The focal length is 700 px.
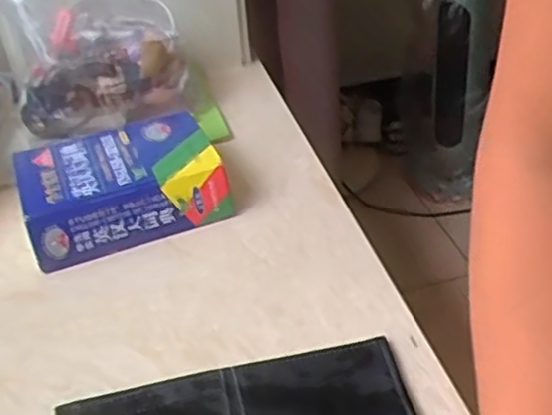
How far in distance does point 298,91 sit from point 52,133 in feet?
1.862

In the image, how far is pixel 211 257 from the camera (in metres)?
0.733

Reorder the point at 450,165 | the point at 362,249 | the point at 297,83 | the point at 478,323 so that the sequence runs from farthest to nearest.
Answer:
1. the point at 450,165
2. the point at 297,83
3. the point at 362,249
4. the point at 478,323

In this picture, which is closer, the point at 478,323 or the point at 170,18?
the point at 478,323

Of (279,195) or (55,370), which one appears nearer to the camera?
(55,370)

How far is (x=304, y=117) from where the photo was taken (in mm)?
1389

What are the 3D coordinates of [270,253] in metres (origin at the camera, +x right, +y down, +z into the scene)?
(-0.006, 0.048, 0.729)

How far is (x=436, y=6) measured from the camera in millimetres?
1601

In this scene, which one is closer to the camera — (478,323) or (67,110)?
(478,323)

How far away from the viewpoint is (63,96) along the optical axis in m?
0.909

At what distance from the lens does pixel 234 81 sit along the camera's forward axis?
107.4 cm

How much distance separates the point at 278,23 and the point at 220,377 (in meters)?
0.790

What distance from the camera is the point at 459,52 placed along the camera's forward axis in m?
1.708

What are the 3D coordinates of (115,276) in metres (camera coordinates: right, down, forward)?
(-0.164, 0.071, 0.724)

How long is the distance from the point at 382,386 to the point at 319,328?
87 mm

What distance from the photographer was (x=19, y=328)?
0.670m

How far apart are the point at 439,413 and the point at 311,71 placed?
38.34 inches

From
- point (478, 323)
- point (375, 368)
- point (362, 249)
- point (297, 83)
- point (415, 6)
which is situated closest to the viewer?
point (478, 323)

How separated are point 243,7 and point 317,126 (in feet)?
1.489

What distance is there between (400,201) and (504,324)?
1632mm

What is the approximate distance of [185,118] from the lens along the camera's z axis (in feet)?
2.832

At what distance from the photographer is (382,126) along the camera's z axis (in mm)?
1941

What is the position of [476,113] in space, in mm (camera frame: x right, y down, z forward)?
(538, -252, 1866)
